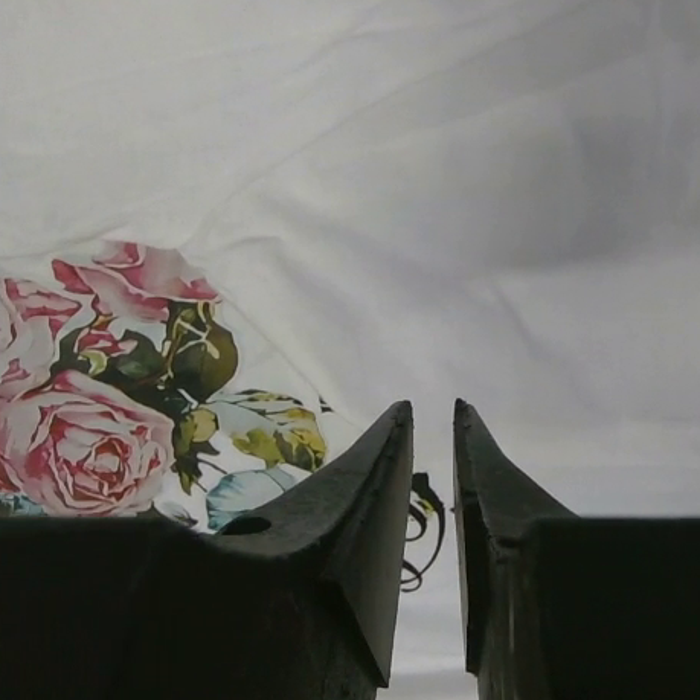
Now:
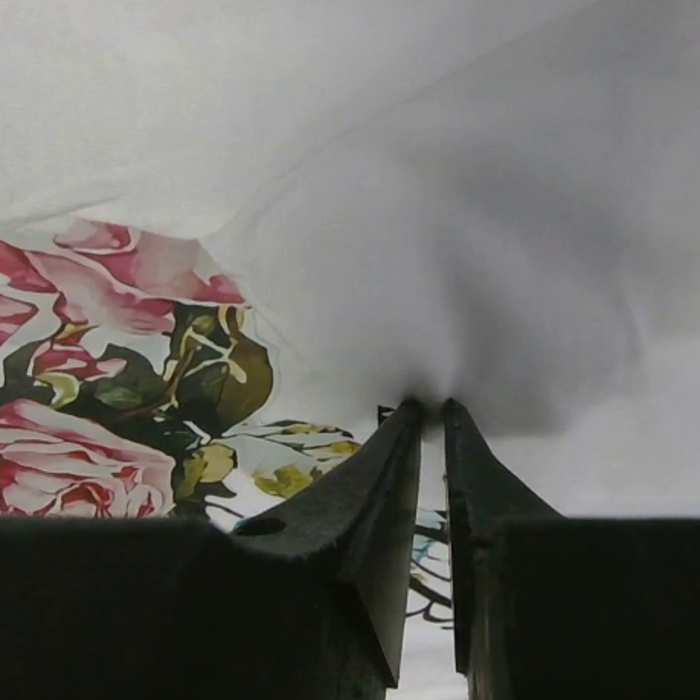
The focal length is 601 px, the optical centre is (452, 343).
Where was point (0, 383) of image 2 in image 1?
[57, 358]
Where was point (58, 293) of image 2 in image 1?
[94, 294]
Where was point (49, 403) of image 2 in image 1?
[87, 372]
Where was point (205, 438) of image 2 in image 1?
[193, 403]
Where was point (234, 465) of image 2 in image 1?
[216, 428]
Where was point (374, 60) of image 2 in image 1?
[282, 134]
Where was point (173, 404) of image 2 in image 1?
[169, 375]
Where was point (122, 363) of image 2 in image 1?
[135, 343]
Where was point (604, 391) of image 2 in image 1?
[493, 365]
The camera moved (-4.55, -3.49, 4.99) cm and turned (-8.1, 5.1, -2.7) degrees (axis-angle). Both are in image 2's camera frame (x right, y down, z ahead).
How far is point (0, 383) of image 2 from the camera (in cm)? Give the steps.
Match in image 1: (57, 358)
Lens distortion: small
Without the rotation = (57, 358) rotated by (8.1, -5.1, 2.7) degrees = (-27, 249)
Disparity in y = 249 - 383 = -134 px
Pixels from centre = 249 - 343 = -94 px
Depth = (focal length × move down - pixels from centre × move ahead) / disparity = (601 × (-3.49) - (-94) × 4.99) / (-134) = (-2097.49 - (-469.06)) / (-134) = -1628.43 / (-134) = 12.2 cm
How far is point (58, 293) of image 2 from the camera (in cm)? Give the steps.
Match in image 1: (94, 294)
Lens distortion: small
Without the rotation = (94, 294) rotated by (8.1, -5.1, 2.7) degrees = (12, 181)
Disparity in y = 181 - 293 = -112 px
Pixels from centre = 181 - 343 = -162 px
Depth = (focal length × move down - pixels from centre × move ahead) / disparity = (601 × (-3.49) - (-162) × 4.99) / (-112) = (-2097.49 - (-808.38)) / (-112) = -1289.11 / (-112) = 11.5 cm
